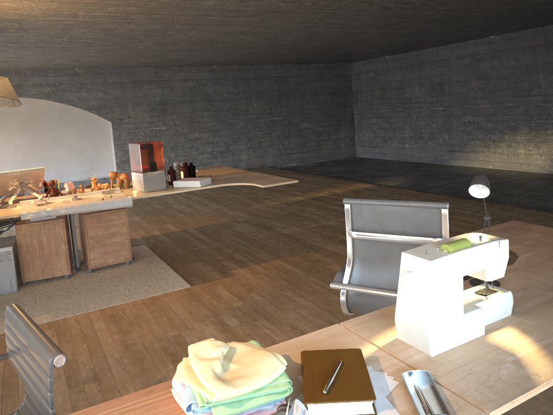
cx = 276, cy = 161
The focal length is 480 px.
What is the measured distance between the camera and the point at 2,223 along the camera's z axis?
464 cm

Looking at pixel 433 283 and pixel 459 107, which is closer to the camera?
pixel 433 283

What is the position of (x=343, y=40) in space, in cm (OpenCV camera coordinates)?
(118, -210, 834)

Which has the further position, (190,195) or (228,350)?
(190,195)

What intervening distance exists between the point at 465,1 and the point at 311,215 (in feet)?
10.5

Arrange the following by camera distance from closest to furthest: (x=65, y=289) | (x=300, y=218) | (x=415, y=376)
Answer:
(x=415, y=376) → (x=65, y=289) → (x=300, y=218)

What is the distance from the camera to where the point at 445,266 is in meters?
1.27

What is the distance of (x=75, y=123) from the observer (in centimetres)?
1016

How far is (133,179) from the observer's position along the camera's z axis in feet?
15.0

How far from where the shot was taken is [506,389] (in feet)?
3.63

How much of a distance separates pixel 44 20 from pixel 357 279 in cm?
455

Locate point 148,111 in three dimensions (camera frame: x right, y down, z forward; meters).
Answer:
(-2.83, -1.10, 10.56)

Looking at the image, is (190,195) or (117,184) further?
(190,195)

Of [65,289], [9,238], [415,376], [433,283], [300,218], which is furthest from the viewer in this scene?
[300,218]

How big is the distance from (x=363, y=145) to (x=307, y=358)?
12102 millimetres

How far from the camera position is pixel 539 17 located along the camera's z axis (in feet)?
23.6

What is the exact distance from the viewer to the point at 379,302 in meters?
2.02

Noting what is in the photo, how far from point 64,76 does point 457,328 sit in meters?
9.91

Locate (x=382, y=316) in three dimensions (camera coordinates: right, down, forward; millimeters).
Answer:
(340, 498, 1526)

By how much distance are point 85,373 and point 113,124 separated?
8118mm

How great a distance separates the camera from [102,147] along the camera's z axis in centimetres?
1045

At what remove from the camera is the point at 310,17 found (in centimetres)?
593

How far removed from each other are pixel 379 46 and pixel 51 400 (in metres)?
9.32
